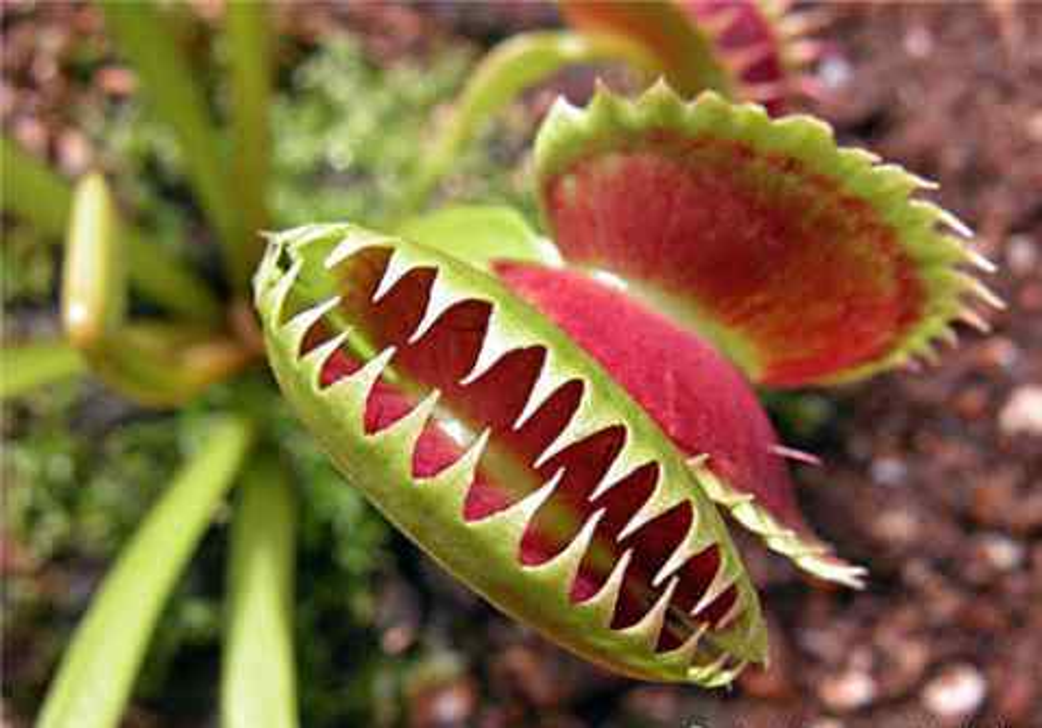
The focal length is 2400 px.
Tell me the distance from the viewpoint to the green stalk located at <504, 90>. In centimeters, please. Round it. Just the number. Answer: 14
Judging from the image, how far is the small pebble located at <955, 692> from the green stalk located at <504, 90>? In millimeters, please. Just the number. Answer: 45
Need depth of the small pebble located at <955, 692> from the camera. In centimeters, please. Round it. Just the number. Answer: 15
